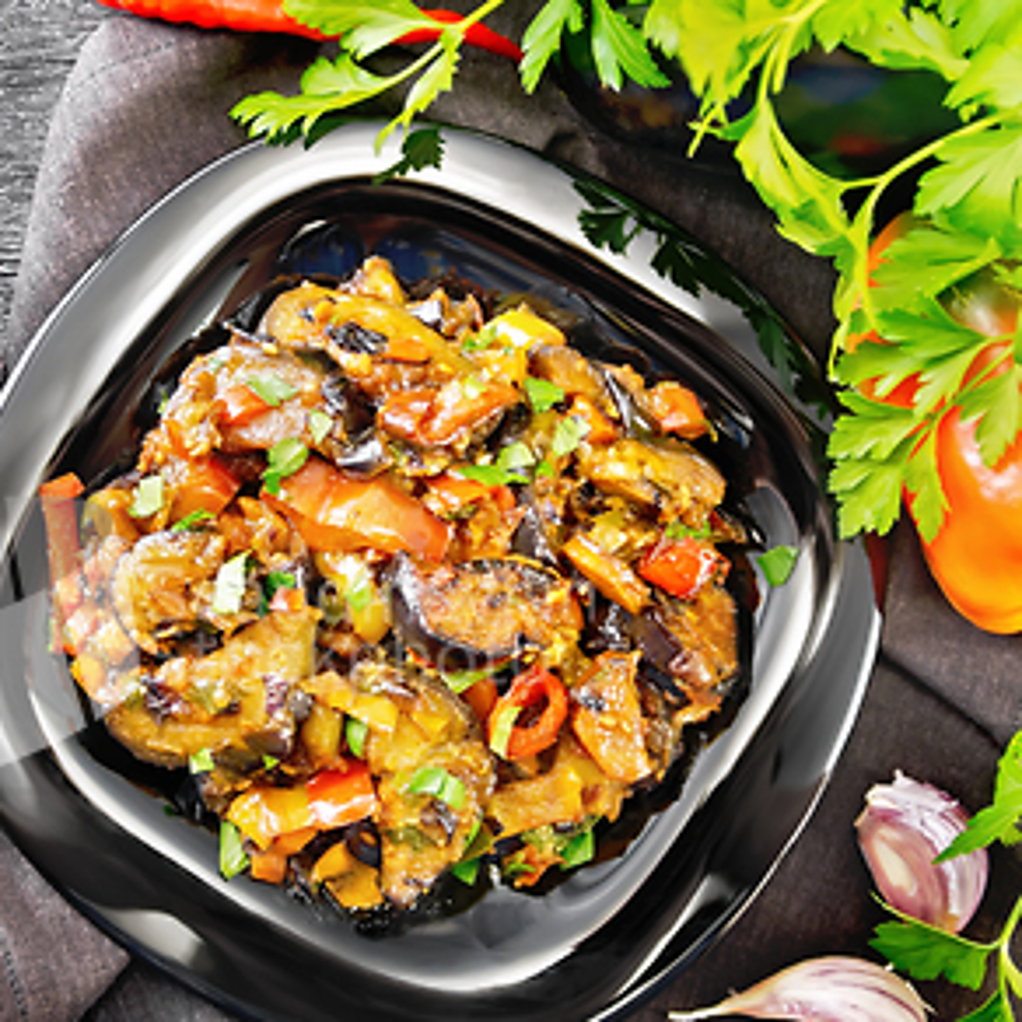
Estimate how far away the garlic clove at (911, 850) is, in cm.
57.4
